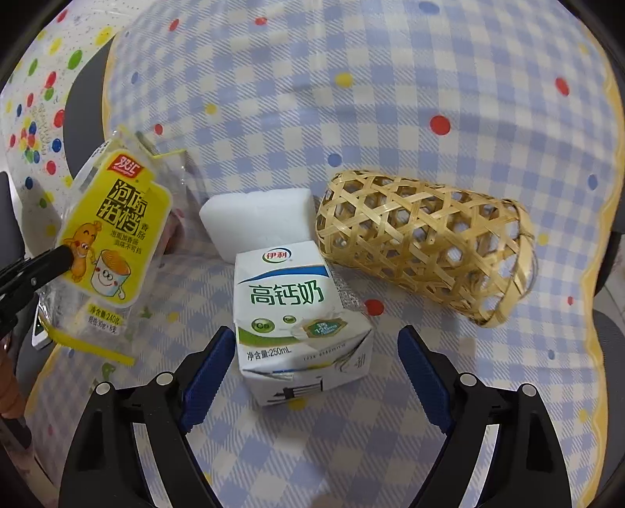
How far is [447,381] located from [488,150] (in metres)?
0.158

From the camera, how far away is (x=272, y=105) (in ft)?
0.507

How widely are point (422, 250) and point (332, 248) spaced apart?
58mm

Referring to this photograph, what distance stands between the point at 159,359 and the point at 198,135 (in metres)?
0.187

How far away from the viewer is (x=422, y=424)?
0.340 feet

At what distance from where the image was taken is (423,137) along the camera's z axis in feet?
0.463

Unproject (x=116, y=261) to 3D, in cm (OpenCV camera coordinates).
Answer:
(-15.1, -0.4, 13.7)

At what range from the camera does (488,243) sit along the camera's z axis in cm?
10.1

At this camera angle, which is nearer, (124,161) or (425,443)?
(425,443)

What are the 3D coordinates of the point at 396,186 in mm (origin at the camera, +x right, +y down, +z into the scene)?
(47, -46, 129)

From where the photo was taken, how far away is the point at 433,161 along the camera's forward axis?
150mm

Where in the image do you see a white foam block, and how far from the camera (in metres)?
(258,222), 0.191 metres

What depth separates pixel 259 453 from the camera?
9.6 centimetres

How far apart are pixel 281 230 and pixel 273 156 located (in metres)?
0.062

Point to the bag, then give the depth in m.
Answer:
(109, 234), 0.132 m

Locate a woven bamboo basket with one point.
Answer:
(422,242)

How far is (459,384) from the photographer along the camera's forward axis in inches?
2.57

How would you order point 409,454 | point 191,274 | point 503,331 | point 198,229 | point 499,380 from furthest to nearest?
point 198,229 > point 191,274 > point 503,331 > point 499,380 > point 409,454

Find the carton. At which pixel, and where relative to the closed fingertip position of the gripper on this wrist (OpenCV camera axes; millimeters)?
[297,313], offset (-11, -12, -6)

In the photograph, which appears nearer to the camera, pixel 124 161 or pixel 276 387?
pixel 276 387

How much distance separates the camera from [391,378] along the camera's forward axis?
12.7 cm
